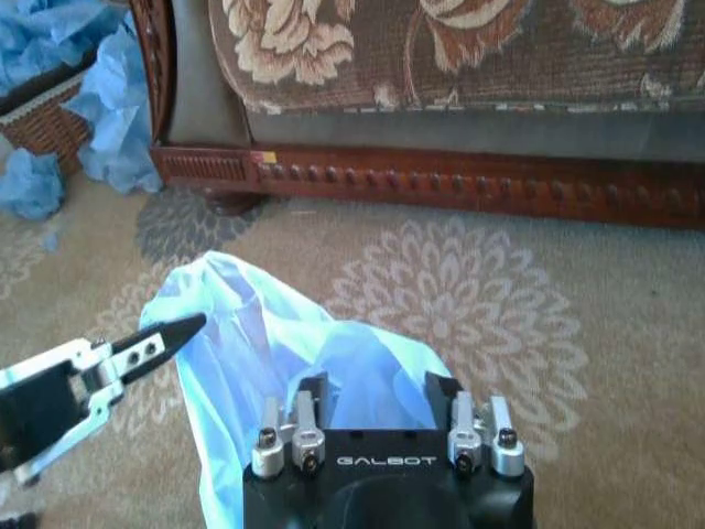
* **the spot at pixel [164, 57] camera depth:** 26 inches.
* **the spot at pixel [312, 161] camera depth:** 27 inches.
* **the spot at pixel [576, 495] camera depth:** 18 inches.
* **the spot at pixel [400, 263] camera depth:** 28 inches.
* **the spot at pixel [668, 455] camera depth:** 18 inches.
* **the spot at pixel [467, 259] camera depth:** 28 inches.
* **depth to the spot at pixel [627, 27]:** 15 inches.
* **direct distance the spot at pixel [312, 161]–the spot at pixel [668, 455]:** 25 inches.
